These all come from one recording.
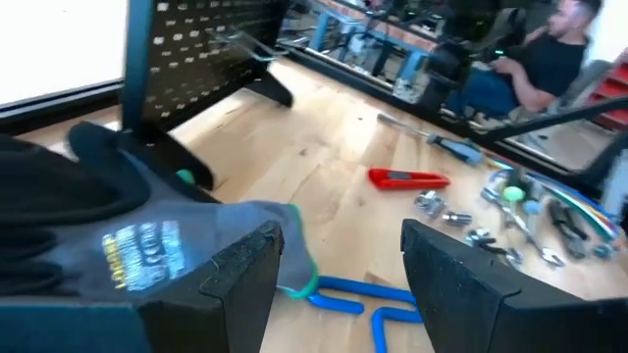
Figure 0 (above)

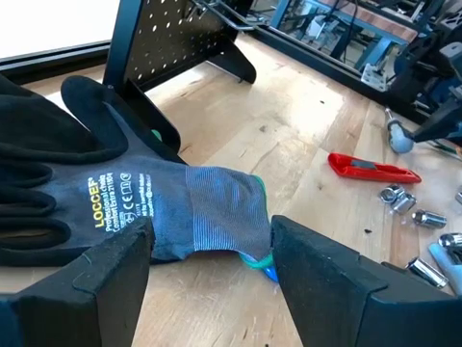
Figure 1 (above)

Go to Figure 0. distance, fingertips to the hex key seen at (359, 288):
160 mm
